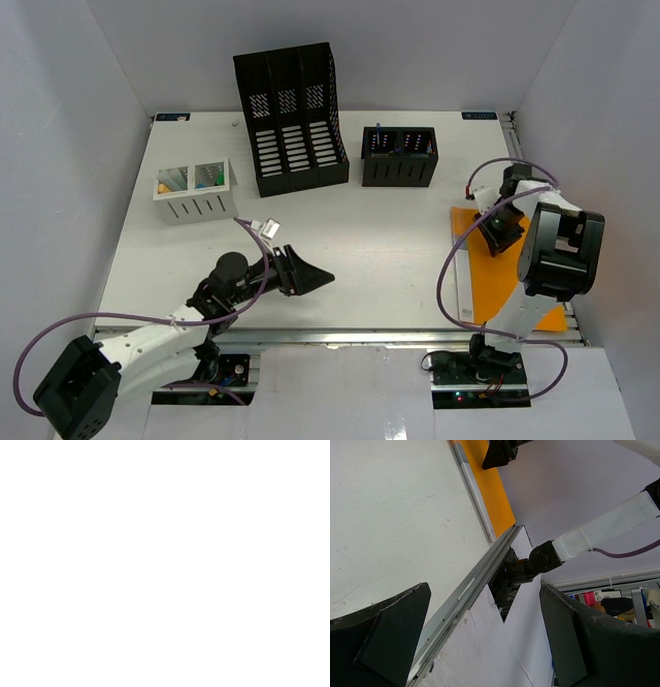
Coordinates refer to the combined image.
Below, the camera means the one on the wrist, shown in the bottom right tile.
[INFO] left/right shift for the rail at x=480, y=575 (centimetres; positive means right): -1.9
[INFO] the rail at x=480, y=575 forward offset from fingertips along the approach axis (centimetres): 17.8
